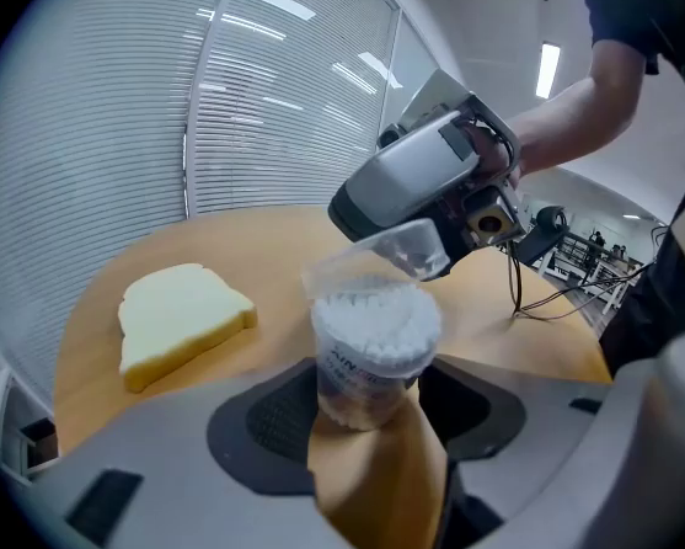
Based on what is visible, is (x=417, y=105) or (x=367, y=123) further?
(x=367, y=123)

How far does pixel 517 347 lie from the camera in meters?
0.136

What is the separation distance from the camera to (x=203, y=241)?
1.049 ft

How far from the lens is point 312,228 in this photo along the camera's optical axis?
1.517ft

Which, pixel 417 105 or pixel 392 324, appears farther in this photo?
pixel 417 105

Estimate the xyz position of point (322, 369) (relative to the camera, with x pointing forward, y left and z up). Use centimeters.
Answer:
(7.4, 0.9, -4.0)

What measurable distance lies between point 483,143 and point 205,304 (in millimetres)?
247

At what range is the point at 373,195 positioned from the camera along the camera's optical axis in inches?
2.33

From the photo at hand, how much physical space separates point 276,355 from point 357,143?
1212 millimetres

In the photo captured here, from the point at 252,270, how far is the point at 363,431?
226 millimetres

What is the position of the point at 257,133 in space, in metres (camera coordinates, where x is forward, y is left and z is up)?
(0.612, 0.362, 0.562)

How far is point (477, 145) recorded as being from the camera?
91 millimetres

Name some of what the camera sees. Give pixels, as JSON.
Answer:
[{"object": "clear plastic lid", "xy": [388, 255]}, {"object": "clear round cotton swab container", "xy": [369, 336]}]

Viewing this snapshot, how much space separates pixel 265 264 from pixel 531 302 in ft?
1.411

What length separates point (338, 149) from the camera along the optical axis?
0.915m

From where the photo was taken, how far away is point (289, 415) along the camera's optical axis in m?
0.064

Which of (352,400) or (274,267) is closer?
(352,400)

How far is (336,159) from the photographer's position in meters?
0.937
